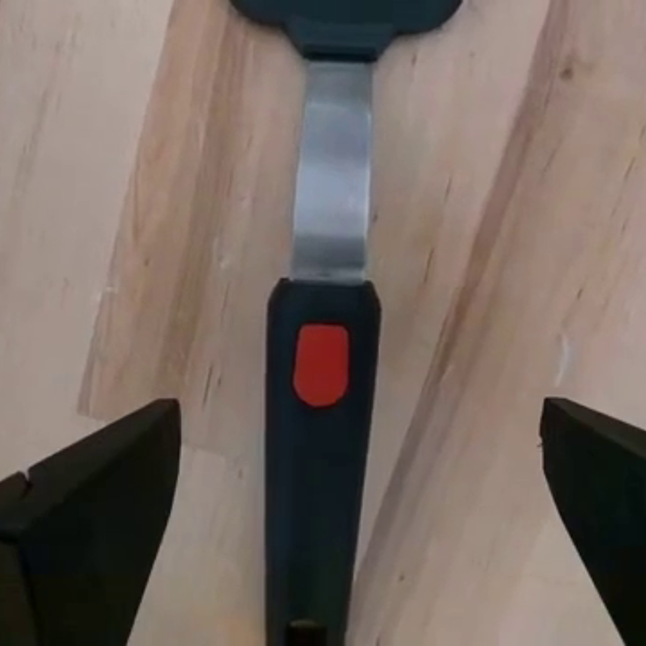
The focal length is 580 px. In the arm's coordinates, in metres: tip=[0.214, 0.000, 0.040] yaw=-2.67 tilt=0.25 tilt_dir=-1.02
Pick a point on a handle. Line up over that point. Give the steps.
Handle: pixel (325, 314)
Spot straight below the gripper: (358, 400)
Error right in the image ≈ -0.007 m
Error up in the image ≈ 0.019 m
Image right, in the arm's axes = (cos(yaw), sin(yaw)) = (cos(-2.67), sin(-2.67)) = (-0.891, -0.454)
Image up, in the arm's axes = (-sin(yaw), cos(yaw)) = (0.454, -0.891)
Move = error right × image right + error up × image up = -0.007 × (-0.891, -0.454) + 0.019 × (0.454, -0.891) = (0.015, -0.014) m
Target = tip + move = (0.214, 0.000) + (0.015, -0.014) = (0.229, -0.014) m
Distance to move = √(0.015² + (-0.014)²) = 0.021 m
Already lined up (within 0.02 m)? 0.021 ≥ 0.02, so no
